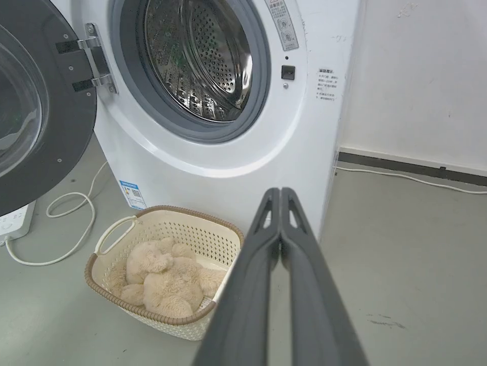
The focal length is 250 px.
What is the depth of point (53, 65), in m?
0.452
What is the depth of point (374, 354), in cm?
50.5
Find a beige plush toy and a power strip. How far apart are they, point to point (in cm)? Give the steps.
Beige plush toy: pixel (170, 281), depth ≈ 51.4 cm
Power strip: pixel (10, 227), depth ≈ 74.1 cm
Gap across the image ≈ 60.6 cm
Depth gap = 74.1 - 51.4 = 22.7 cm
Straight-line distance = √(gap across the image² + depth gap²) = √(60.6² + 22.7²) = 64.7 cm
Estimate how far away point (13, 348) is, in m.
0.503
